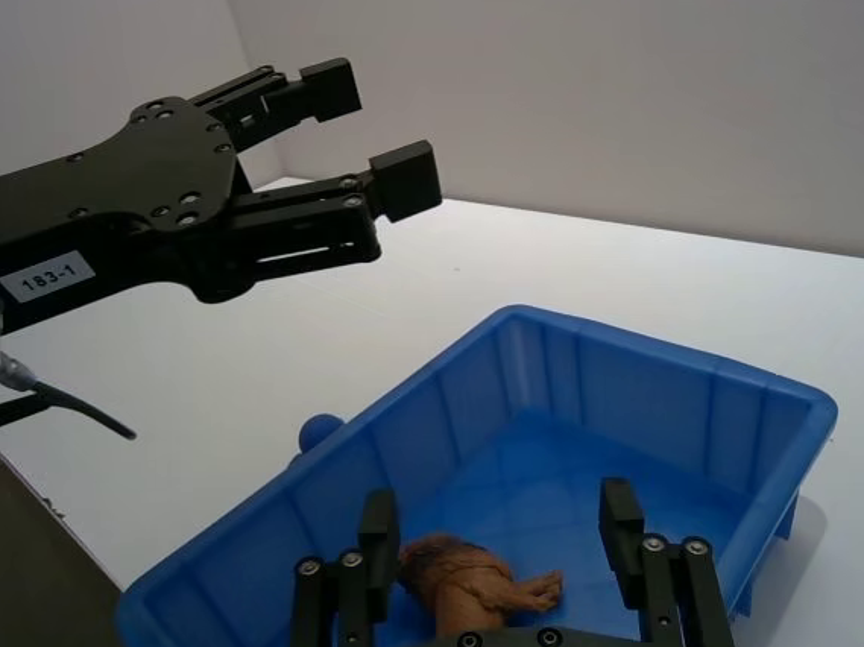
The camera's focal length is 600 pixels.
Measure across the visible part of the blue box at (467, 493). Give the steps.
Real size ≈ 26.7 cm
Endpoints: (173, 553), (836, 419)
Size in the image = √((836 - 173)² + (553 - 419)²) = 676 px
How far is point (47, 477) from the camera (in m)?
0.404
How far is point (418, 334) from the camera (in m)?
0.474
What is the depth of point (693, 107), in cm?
49.1
